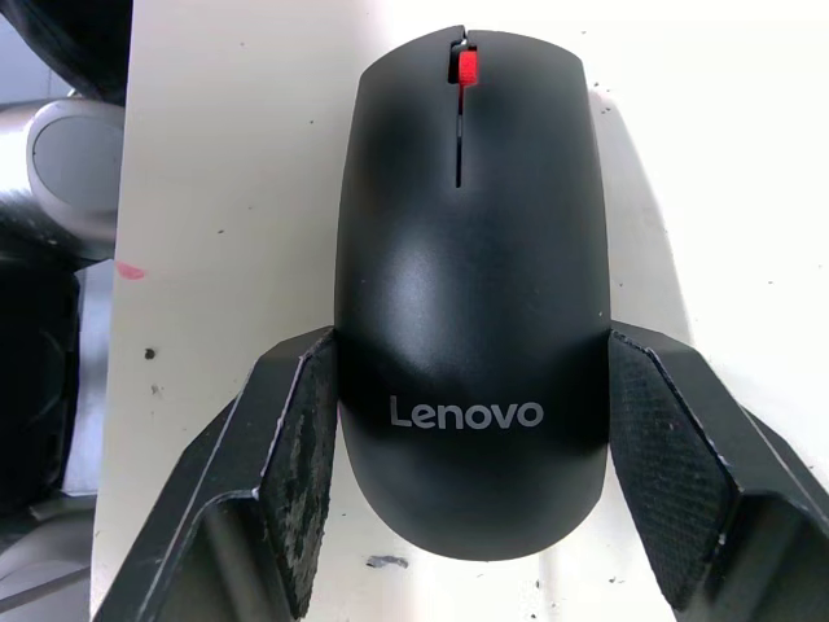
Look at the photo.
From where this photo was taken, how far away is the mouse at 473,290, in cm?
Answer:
about 8.6 centimetres
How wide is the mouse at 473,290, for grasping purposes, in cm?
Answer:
about 5.2 centimetres
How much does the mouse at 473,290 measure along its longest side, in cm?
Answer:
about 10.2 centimetres
